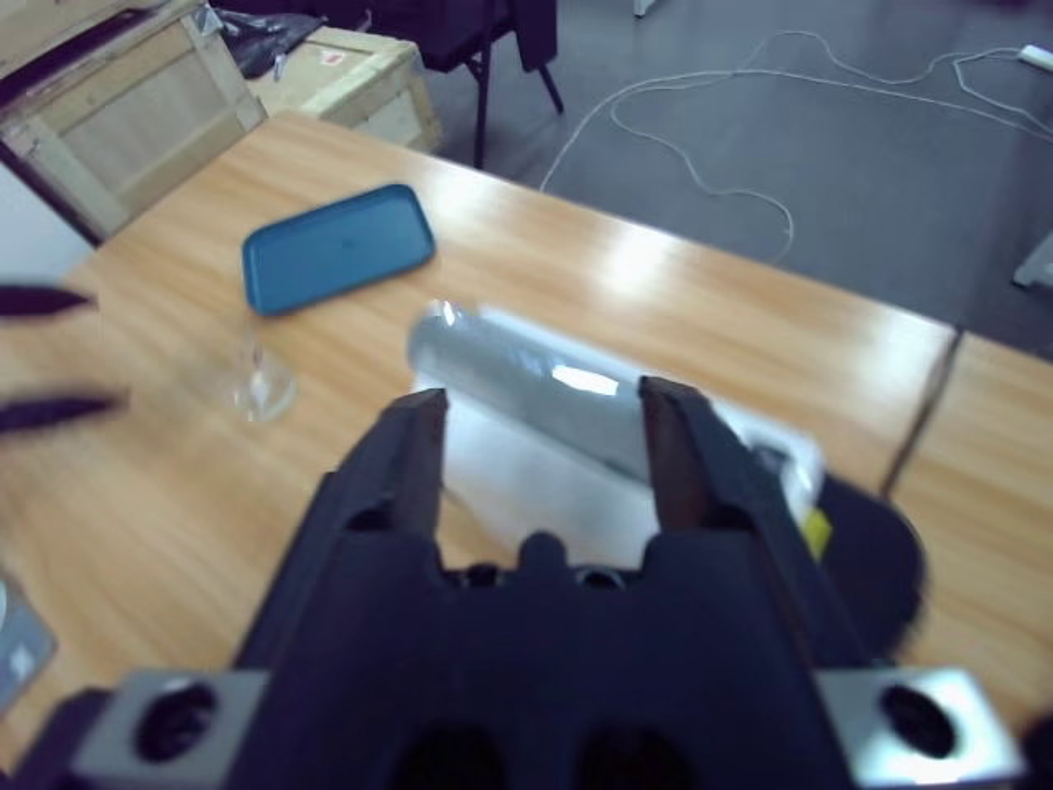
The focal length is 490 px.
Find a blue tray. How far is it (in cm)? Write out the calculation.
Position in the image: (352, 242)
Edge pixels: (246, 279), (425, 217)
Size in pixels = sqrt((425 - 246)**2 + (279 - 217)**2) = 189 px
Physical size ~ 23.8 cm
Depth = focal length * physical size / size in pixels = 490 * 23.8 / 189 = 61.7 cm
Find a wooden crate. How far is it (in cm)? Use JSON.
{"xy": [143, 111], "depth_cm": 83.4}
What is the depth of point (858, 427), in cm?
44.3
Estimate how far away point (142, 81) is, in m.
0.81
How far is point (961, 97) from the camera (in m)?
1.91
